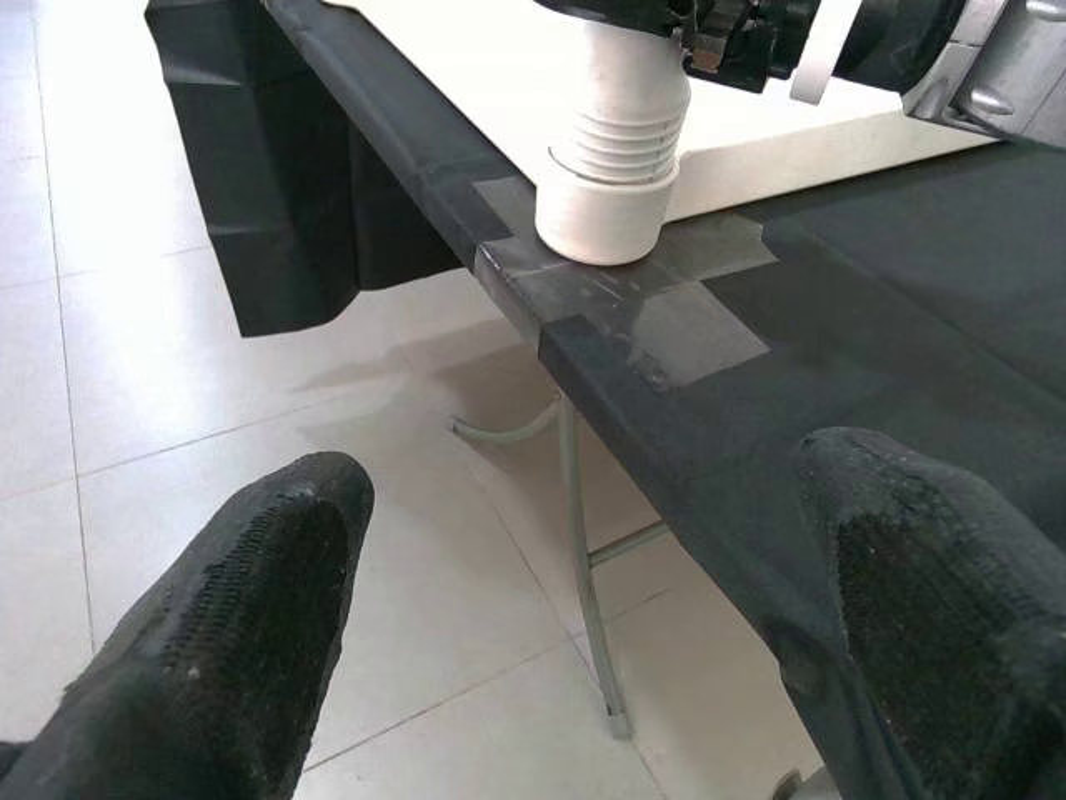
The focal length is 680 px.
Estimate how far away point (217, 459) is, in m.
0.978
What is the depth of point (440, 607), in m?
0.883
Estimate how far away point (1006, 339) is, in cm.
28.2
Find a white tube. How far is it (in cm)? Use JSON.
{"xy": [605, 187], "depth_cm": 26.8}
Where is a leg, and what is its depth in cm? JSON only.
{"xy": [617, 695], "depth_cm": 82.7}
